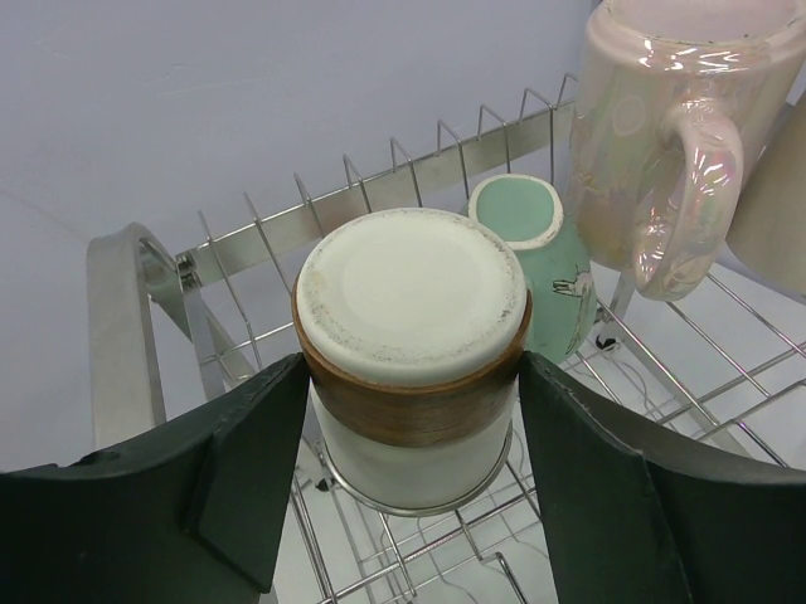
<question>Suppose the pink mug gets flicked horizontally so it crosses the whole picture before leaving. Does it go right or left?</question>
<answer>left</answer>
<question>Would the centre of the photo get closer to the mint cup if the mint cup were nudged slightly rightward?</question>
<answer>no</answer>
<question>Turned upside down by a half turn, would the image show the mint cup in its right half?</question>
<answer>no</answer>
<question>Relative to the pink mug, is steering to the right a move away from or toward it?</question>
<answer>toward</answer>
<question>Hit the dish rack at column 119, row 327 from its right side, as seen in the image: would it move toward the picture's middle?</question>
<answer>no</answer>
